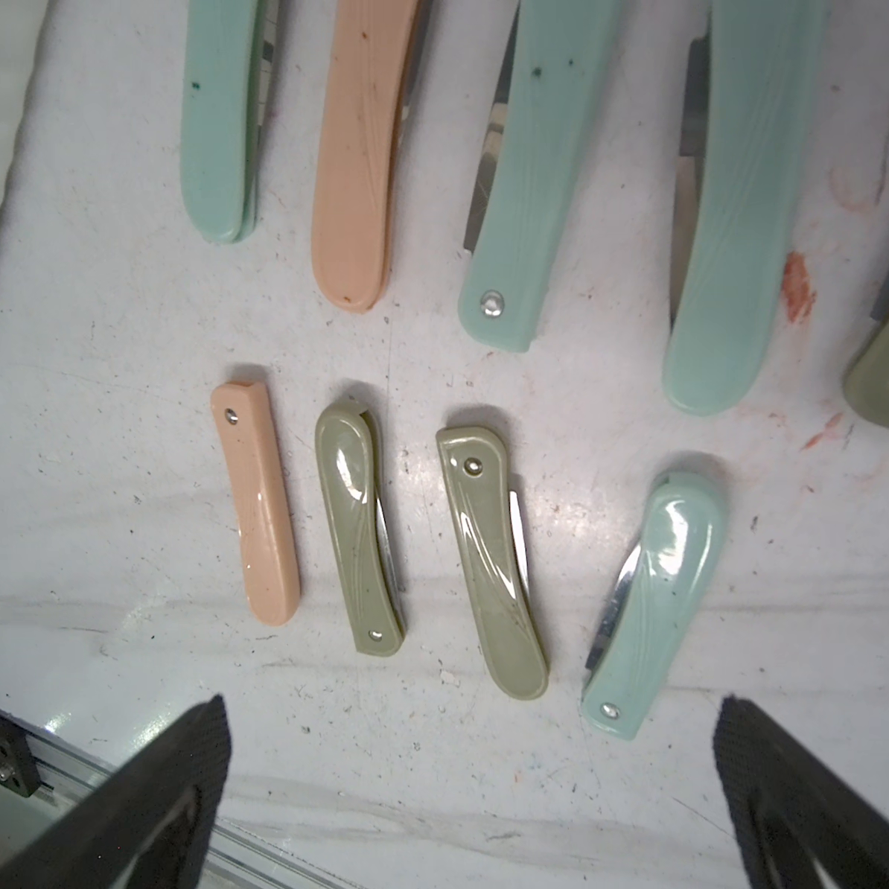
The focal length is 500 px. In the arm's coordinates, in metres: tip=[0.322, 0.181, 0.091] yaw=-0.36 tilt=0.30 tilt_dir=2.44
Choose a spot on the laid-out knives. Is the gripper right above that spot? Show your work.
Laid-out knives: at (501, 556)
Going straight down, the gripper lands at: (538, 524)
Error right in the picture ≈ -0.010 m
Error up in the picture ≈ -0.007 m
Picture right, in the arm's axes = (cos(yaw), sin(yaw)) = (cos(-0.36), sin(-0.36)) = (0.936, -0.352)
Picture up, in the arm's axes = (-sin(yaw), cos(yaw)) = (0.352, 0.936)
Move = error right * picture right + error up * picture up = -0.010 * (0.936, -0.352) + (-0.007) * (0.352, 0.936) = (-0.012, -0.003) m
Target = tip + move = (0.322, 0.181) + (-0.012, -0.003) = (0.310, 0.178) m
Length of the move = sqrt((-0.012)^2 + (-0.003)^2) = 0.012 m
Lined up (within 0.02 m)? 0.012 < 0.02, so yes
